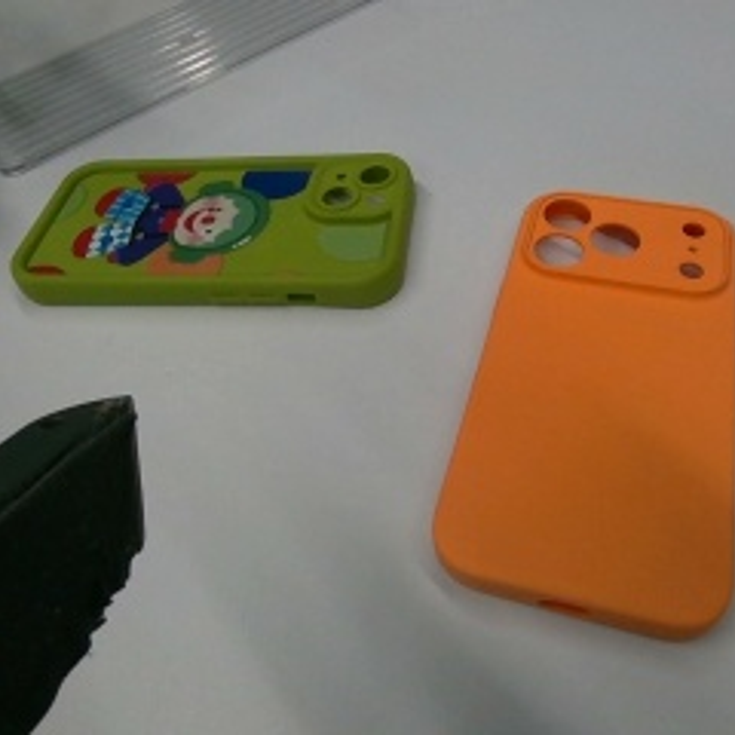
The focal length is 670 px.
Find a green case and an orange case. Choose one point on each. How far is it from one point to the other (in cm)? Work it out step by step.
Green case: at (206, 231), depth ~ 25.9 cm
Orange case: at (586, 516), depth ~ 17.4 cm
Difference in the image plane ~ 15.4 cm
Depth difference = 25.9 - 17.4 = 8.5 cm
Straight-line distance = sqrt(difference in the image plane**2 + depth difference**2) = sqrt(15.4**2 + 8.5**2) = 17.6 cm
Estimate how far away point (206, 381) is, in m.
0.228
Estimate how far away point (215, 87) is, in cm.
34.9
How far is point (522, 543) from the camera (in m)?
0.171
